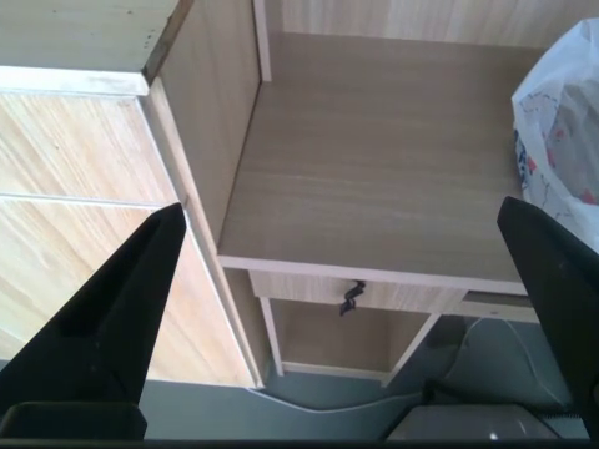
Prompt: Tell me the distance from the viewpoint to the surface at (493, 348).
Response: 1.109 m.

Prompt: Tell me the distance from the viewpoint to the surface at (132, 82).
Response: 0.264 m.

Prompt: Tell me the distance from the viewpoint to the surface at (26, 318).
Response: 0.711 m.

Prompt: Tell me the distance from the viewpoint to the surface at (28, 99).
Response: 0.285 m.

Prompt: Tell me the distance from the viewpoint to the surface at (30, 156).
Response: 0.337 m.

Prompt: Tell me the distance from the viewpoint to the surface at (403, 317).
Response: 0.854 m.

